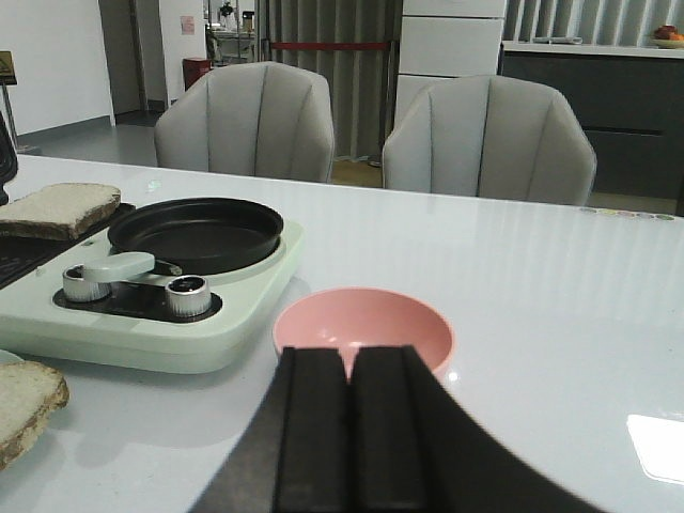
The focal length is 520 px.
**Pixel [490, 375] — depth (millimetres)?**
The depth is 432 millimetres.

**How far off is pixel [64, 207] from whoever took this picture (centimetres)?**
Approximately 56 centimetres.

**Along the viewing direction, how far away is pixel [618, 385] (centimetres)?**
It's 43 centimetres away.

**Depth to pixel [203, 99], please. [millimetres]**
Somewhere near 1384 millimetres.

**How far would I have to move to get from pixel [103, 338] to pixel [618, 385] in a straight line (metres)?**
I get 0.40 metres.

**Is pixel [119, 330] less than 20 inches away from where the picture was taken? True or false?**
True.

